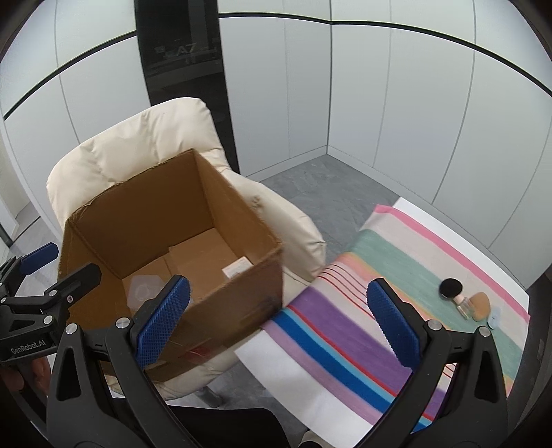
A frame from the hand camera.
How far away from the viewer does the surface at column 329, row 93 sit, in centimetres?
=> It's about 126.0 centimetres away.
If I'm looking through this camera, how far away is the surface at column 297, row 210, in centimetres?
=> Around 39.0 centimetres.
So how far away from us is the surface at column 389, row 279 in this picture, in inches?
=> Somewhere near 13.6 inches.
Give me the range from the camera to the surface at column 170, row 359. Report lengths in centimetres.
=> Roughly 21.3 centimetres.
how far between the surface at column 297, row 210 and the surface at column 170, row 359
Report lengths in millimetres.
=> About 327 millimetres.
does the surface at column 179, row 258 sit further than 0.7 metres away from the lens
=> No
